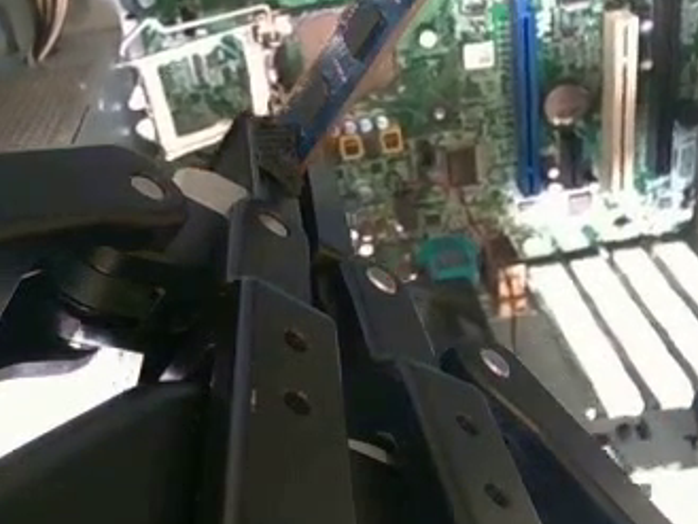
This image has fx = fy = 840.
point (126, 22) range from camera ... 350 mm
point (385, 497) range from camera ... 88 mm
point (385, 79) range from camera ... 373 mm
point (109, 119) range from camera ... 303 mm
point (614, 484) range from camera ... 106 mm
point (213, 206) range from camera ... 126 mm
